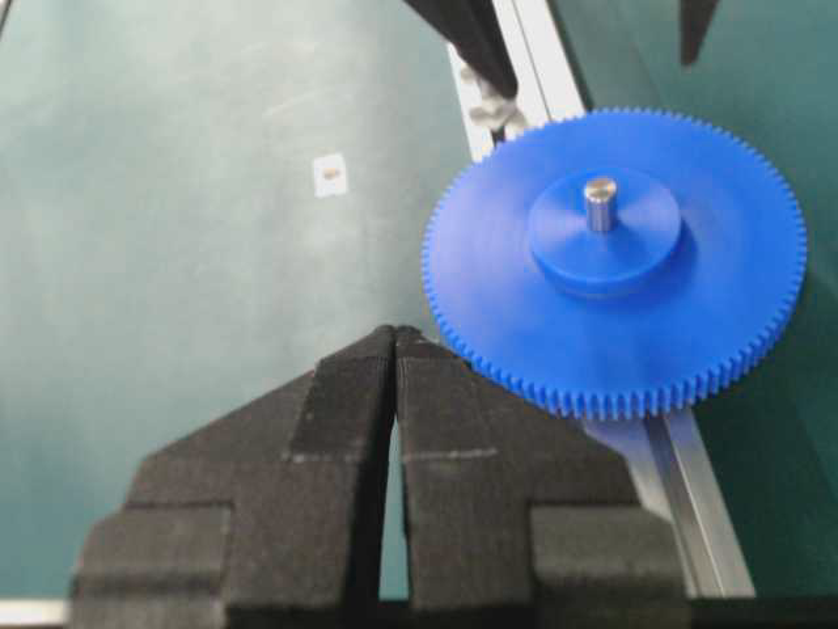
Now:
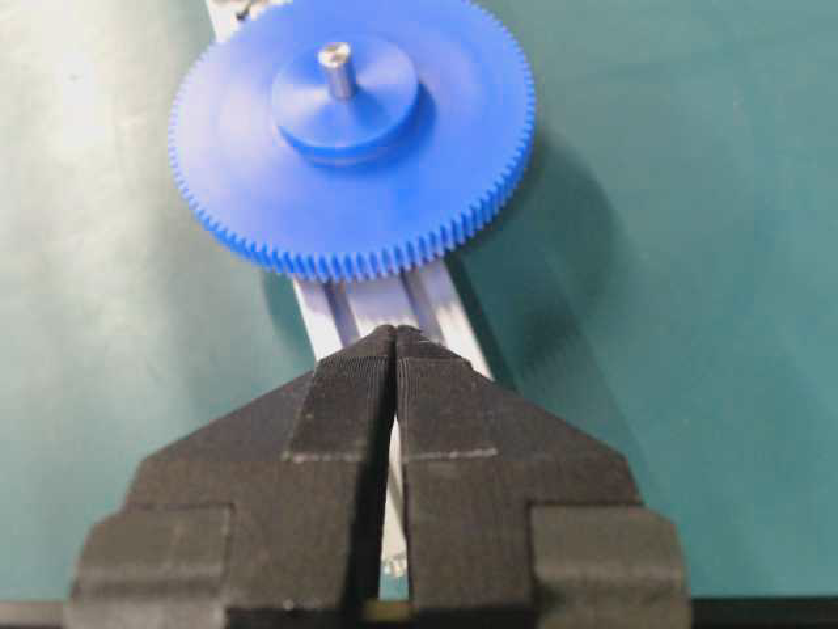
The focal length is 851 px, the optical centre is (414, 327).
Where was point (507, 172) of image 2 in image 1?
[772, 327]
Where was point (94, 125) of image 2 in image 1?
[344, 223]
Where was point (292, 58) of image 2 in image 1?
[552, 185]
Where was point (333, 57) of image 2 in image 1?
[597, 192]
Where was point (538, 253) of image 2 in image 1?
[789, 409]
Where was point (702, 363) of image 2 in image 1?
out of view
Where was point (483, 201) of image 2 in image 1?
[745, 353]
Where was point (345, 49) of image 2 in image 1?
[611, 186]
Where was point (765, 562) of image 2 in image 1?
out of view
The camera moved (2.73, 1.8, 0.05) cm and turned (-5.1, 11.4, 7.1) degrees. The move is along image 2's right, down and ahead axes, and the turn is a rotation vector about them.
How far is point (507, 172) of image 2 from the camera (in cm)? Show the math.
In image 1: (772, 327)
Lens distortion: small
Without the rotation = (772, 327) rotated by (5.1, -11.4, -7.1) degrees = (581, 221)
Shift in x = 581 − 507 = 74 px
Pixels from centre = 581 − 414 = 167 px
Depth = (focal length × move right − pixels from centre × move ahead) / shift = (851 × 2.73 − 167 × 0.05) / 74 = (2323.23 − 8.35) / 74 = 2314.88 / 74 = 31.3 cm
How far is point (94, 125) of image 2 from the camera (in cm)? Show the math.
In image 1: (344, 223)
Lens distortion: small
Without the rotation = (344, 223) rotated by (5.1, -11.4, -7.1) degrees = (148, 160)
Shift in x = 148 − 94 = 54 px
Pixels from centre = 148 − 414 = -266 px
Depth = (focal length × move right − pixels from centre × move ahead) / shift = (851 × 2.73 − (-266) × 0.05) / 54 = (2323.23 − (-13.3)) / 54 = 2336.53 / 54 = 43.3 cm
